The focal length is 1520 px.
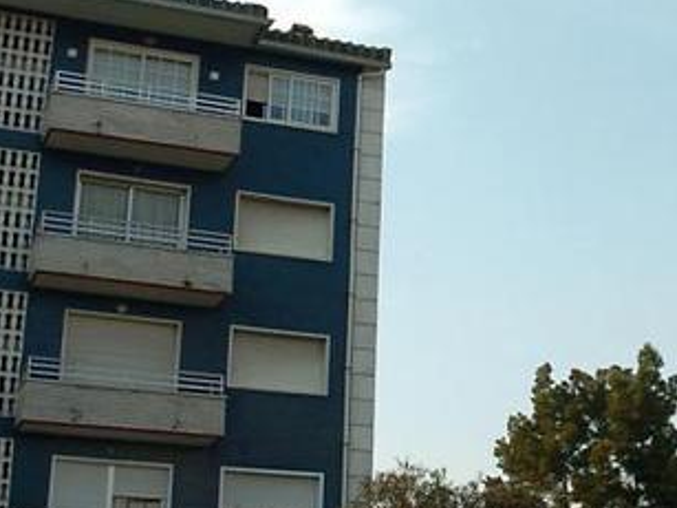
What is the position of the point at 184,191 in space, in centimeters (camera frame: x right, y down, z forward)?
(-359, -148, 3633)

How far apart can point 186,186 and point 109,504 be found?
7568mm

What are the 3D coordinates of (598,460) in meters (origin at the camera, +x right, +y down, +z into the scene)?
(7.50, 5.95, 43.48)

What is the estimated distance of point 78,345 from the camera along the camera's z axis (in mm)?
34874

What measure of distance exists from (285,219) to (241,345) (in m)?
3.30

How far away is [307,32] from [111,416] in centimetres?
1072

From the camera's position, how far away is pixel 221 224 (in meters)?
36.2

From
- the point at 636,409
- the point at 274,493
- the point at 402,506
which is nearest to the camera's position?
the point at 402,506

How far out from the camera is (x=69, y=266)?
1336 inches

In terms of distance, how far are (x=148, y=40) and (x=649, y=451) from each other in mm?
18758

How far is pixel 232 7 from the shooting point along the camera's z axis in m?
35.8

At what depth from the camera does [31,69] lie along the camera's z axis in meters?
35.9

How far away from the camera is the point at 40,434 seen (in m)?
33.7

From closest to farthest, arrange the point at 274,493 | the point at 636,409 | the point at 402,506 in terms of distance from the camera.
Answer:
the point at 402,506, the point at 274,493, the point at 636,409

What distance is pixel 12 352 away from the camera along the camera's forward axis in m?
34.2

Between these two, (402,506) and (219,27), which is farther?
(219,27)

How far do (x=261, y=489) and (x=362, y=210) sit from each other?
7.13m

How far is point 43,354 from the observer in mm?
34407

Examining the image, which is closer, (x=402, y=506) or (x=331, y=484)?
(x=402, y=506)

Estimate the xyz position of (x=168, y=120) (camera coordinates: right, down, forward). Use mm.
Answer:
(-3835, -3041, 35286)

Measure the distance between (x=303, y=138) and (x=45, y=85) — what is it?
20.1 ft

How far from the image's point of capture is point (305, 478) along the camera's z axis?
35.1 meters
